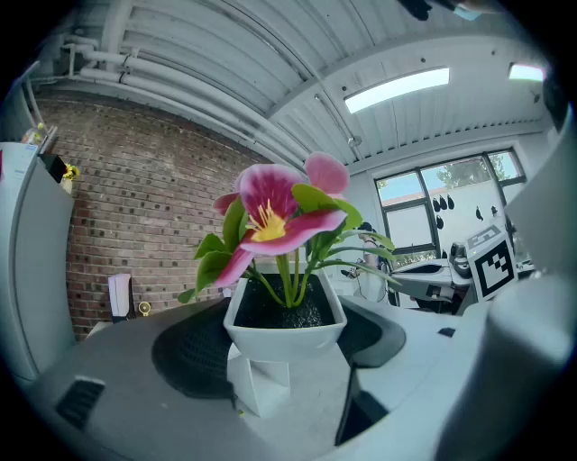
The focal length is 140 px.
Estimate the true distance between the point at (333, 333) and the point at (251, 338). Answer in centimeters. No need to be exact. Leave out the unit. 5
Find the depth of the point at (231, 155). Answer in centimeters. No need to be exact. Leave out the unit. 136
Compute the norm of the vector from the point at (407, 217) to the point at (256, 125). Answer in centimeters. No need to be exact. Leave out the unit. 303
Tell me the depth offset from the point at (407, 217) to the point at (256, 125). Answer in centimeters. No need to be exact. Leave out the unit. -87
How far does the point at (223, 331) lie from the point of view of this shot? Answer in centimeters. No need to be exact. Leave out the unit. 8
